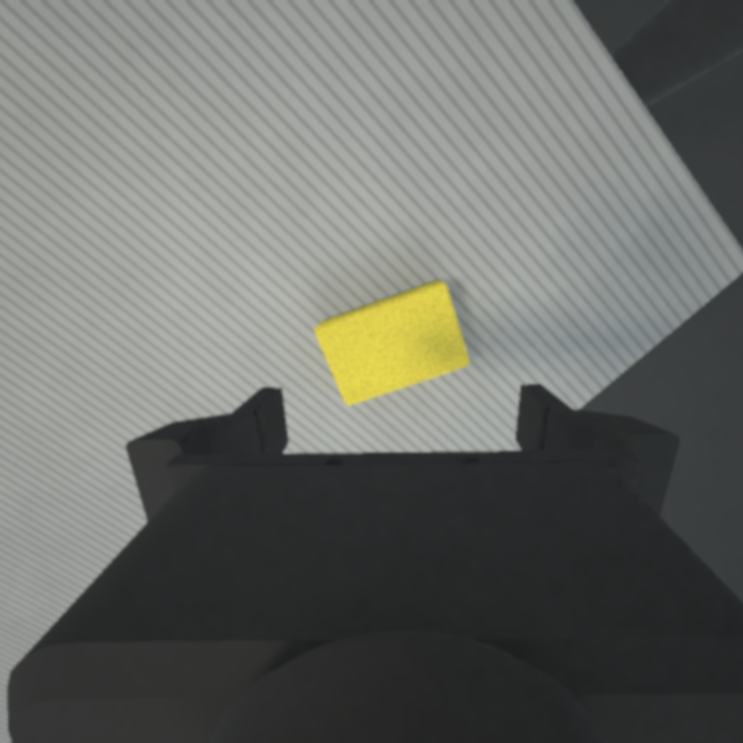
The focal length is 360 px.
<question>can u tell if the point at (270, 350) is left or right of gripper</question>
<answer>The answer is left.</answer>
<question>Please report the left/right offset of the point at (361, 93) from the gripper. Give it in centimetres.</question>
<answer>Just about 2.7 cm to the left.</answer>
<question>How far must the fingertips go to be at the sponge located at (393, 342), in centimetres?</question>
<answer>It measures 13.8 cm.</answer>
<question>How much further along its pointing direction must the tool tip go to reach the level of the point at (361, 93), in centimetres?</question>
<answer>About 17.3 cm, forward only.</answer>
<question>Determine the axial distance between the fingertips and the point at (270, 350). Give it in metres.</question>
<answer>The point at (270, 350): 0.168 m.</answer>
